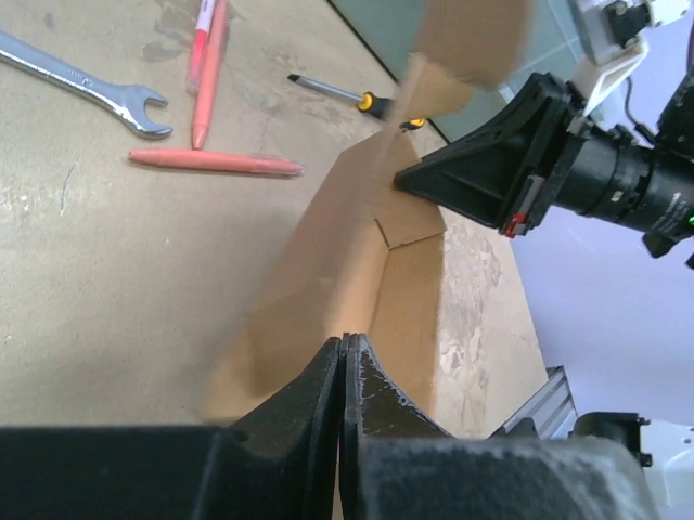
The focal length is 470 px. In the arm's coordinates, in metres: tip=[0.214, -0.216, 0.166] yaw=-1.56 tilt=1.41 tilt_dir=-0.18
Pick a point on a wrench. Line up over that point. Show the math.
Wrench: pixel (48, 69)
Going straight down, the gripper lands at: (122, 402)
Error right in the image ≈ -0.085 m
Error up in the image ≈ 0.160 m
Image right, in the arm's axes = (cos(yaw), sin(yaw)) = (cos(-1.56), sin(-1.56)) = (0.011, -1.000)
Image up, in the arm's axes = (-sin(yaw), cos(yaw)) = (1.000, 0.011)
Move = error right × image right + error up × image up = -0.085 × (0.011, -1.000) + 0.160 × (1.000, 0.011) = (0.159, 0.087) m
New position = tip + move = (0.214, -0.216) + (0.159, 0.087) = (0.373, -0.129) m
Distance to move = √(0.159² + 0.087²) = 0.181 m
Lined up to begin with (within 0.02 m)? 0.181 ≥ 0.02, so no
